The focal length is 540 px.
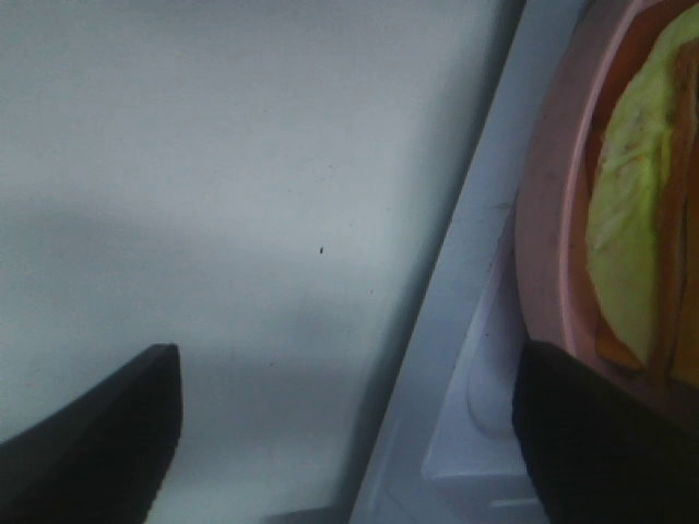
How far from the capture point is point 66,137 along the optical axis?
163 mm

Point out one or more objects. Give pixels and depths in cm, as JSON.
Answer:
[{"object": "plate", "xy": [552, 218], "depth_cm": 17.8}]

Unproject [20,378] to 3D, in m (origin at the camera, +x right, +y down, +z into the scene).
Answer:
(-0.103, 0.043, 0.172)

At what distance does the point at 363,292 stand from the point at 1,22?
6.05 inches

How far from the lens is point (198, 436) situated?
0.209 m

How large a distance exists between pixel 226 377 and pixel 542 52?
6.75 inches

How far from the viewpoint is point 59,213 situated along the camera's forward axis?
0.167m

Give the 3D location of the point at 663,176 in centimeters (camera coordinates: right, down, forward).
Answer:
(11.4, -2.3, 20.0)

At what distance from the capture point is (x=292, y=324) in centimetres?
21.8

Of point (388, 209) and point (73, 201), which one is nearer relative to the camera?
point (73, 201)

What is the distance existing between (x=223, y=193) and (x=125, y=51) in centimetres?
5.3

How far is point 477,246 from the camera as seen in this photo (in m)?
0.209

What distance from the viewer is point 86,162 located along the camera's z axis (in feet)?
0.549

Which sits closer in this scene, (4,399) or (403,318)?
(4,399)

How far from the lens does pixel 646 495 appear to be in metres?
0.076

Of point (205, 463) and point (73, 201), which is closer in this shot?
point (73, 201)

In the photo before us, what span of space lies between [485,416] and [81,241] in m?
0.167

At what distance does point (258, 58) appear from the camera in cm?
18.7
